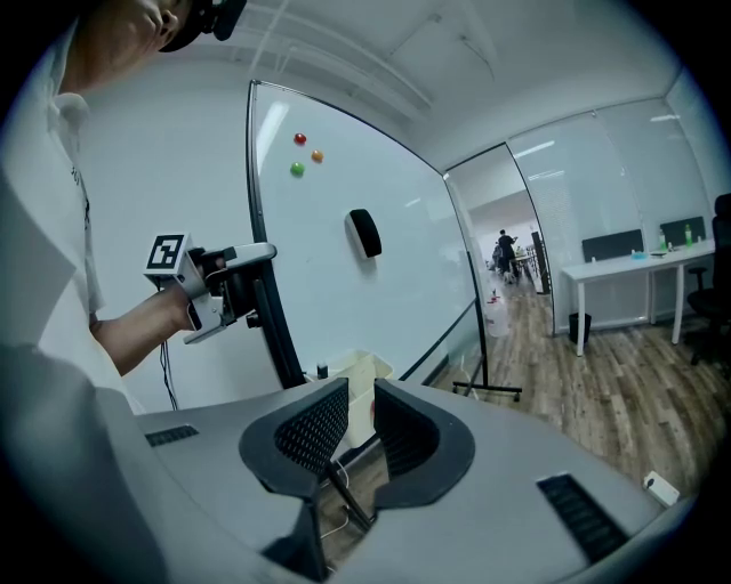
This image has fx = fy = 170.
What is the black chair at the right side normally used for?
It is normally used for sitting on while working at a desk.
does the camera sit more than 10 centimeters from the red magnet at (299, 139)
yes
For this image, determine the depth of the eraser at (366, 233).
38.7 centimeters
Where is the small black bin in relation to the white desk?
Under the white desk
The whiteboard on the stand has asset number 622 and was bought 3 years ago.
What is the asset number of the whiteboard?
The whiteboard's asset number is 622.
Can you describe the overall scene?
A person in a white top stands beside a whiteboard on a stand, holding a gripper device with a black and white square marker on it. Colored magnets and an eraser are on the board. Behind it is a bright office with a wood-look floor, a white desk, a black chair and another person in the distance.
